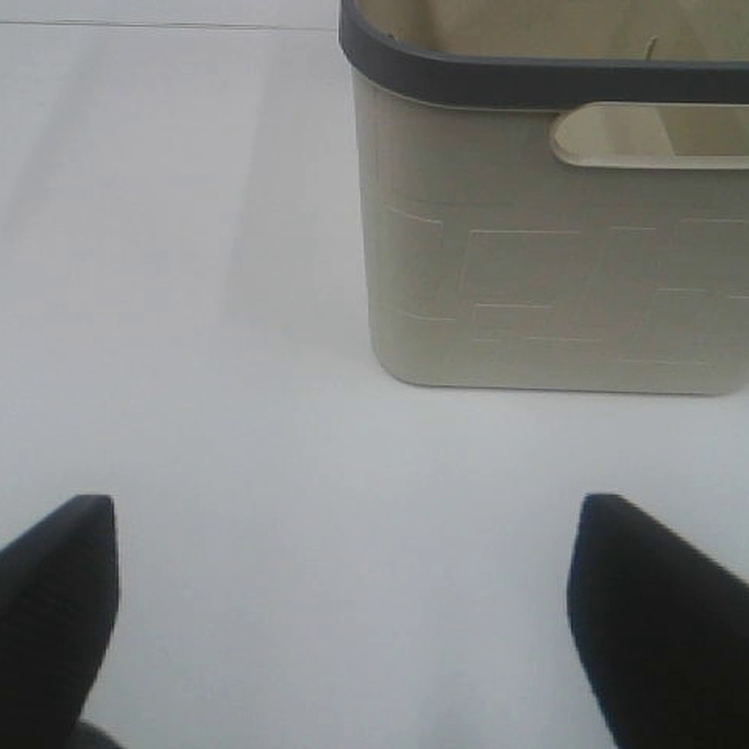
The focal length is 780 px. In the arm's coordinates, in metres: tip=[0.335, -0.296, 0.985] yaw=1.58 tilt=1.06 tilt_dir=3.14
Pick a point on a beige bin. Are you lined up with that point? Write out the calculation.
Beige bin: pixel (593, 298)
Going straight down, the gripper lands: below the picture
Offset right in the picture: about 0.125 m
Offset up in the picture: about 0.196 m
Picture right, in the arm's axes = (cos(yaw), sin(yaw)) = (cos(1.58), sin(1.58)) = (-0.009, 1.000)
Picture up, in the arm's axes = (-sin(yaw), cos(yaw)) = (-1.000, -0.009)
Move = offset right * picture right + offset up * picture up = 0.125 * (-0.009, 1.000) + 0.196 * (-1.000, -0.009) = (-0.197, 0.123) m
Goal = tip + move = (0.335, -0.296) + (-0.197, 0.123) = (0.138, -0.173) m
Distance to move = sqrt((-0.197)^2 + 0.123^2) = 0.232 m
Lined up (within 0.02 m)? 0.232 >= 0.02, so no
